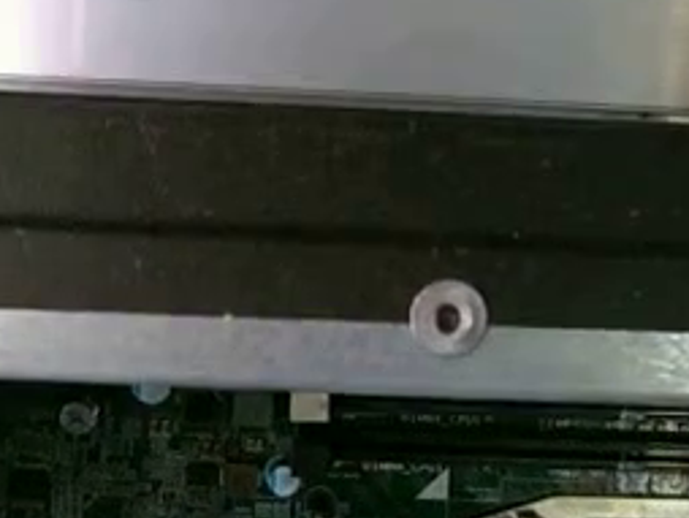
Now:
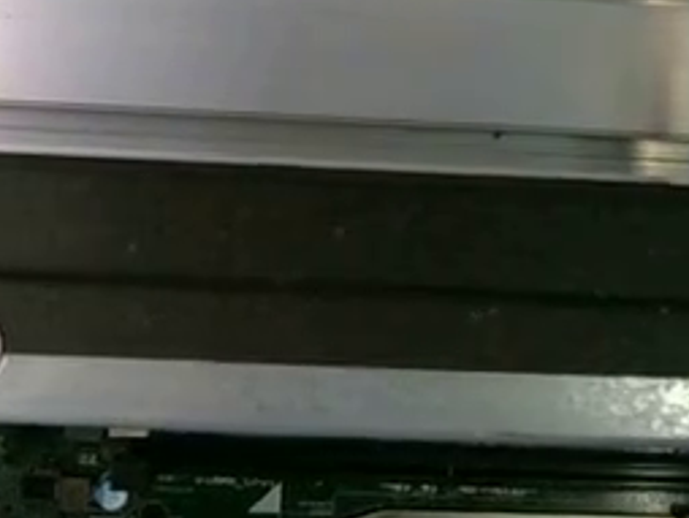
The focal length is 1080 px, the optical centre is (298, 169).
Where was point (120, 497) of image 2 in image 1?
[293, 483]
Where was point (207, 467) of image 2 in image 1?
[375, 453]
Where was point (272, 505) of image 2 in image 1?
[440, 492]
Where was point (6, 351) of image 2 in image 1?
[492, 324]
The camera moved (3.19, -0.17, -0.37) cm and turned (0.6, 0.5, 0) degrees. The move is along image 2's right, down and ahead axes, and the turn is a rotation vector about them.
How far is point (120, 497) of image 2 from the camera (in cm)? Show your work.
In image 1: (293, 483)
Lens distortion: small
Corrected for the turn = (293, 483) rotated by (-0.6, -0.5, 0) degrees = (284, 495)
Disparity in x = 284 − 120 = 164 px
Pixels from centre = 284 − 298 = -14 px
Depth = (focal length × move right − pixels from centre × move ahead) ÷ disparity = (1080 × 3.19 − (-14) × (-0.37)) ÷ 164 = (3445.2 − 5.18) ÷ 164 = 3440.02 ÷ 164 = 21.0 cm
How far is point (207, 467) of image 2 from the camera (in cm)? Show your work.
In image 1: (375, 453)
Lens distortion: small
Corrected for the turn = (375, 453) rotated by (-0.6, -0.5, 0) degrees = (366, 465)
Disparity in x = 366 − 207 = 159 px
Pixels from centre = 366 − 298 = 68 px
Depth = (focal length × move right − pixels from centre × move ahead) ÷ disparity = (1080 × 3.19 − 68 × (-0.37)) ÷ 159 = (3445.2 − (-25.16)) ÷ 159 = 3470.36 ÷ 159 = 21.8 cm
